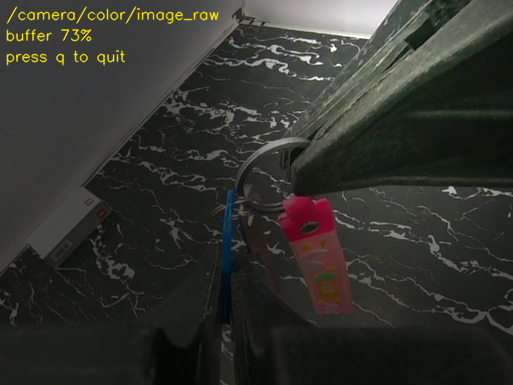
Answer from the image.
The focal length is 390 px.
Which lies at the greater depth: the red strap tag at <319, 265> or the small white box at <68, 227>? The small white box
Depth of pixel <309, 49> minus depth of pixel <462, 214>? Around 10.0 in
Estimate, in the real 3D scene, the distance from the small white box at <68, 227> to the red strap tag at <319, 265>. Around 18.9 in
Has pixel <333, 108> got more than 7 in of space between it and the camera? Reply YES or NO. NO
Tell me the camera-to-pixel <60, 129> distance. Around 23.4 in
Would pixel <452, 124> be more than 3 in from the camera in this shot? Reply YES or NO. YES
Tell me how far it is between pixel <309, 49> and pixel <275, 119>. Around 6.9 in
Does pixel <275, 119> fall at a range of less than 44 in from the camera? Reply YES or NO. YES
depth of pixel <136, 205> Around 22.4 in
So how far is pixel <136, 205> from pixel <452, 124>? Around 20.2 in
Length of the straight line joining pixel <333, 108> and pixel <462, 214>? Around 15.4 in
